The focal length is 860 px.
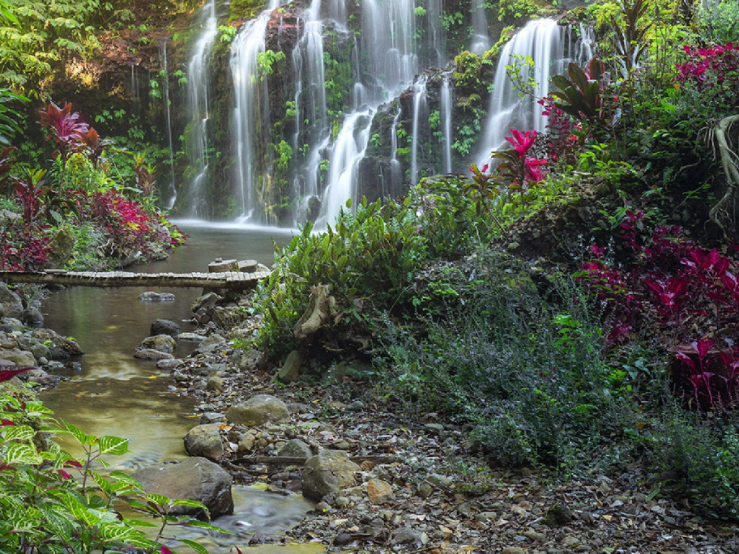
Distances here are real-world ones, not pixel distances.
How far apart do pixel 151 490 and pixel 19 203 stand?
9245mm

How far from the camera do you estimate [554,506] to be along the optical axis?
3.76m

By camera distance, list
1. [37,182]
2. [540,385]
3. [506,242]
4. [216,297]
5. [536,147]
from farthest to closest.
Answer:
[37,182] → [216,297] → [536,147] → [506,242] → [540,385]

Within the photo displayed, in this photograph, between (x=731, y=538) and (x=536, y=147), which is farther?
(x=536, y=147)

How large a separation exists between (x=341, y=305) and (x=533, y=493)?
8.05 feet

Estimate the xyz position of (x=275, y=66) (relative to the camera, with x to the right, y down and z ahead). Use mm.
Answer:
(-1900, -4341, 17825)

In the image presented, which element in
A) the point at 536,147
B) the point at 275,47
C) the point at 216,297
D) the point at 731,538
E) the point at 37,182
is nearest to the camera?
the point at 731,538

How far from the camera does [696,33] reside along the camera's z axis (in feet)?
22.6

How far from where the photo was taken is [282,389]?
19.6 ft

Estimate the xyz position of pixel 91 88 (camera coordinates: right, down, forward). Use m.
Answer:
(-6.36, -4.35, 20.37)

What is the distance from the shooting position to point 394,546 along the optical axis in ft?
12.0

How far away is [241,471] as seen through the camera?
15.2 ft

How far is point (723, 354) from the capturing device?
405cm

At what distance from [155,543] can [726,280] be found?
337cm

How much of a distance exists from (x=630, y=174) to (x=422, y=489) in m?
2.90

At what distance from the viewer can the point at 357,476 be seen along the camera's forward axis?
4409 millimetres

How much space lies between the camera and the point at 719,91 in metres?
5.81

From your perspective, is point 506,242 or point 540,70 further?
point 540,70

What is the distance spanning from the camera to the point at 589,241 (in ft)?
18.5

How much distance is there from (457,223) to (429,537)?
3013mm

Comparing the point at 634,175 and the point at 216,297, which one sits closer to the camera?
the point at 634,175

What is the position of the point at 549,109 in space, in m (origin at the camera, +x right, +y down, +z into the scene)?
(1.51, -1.40, 7.07)

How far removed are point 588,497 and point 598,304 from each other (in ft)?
5.34
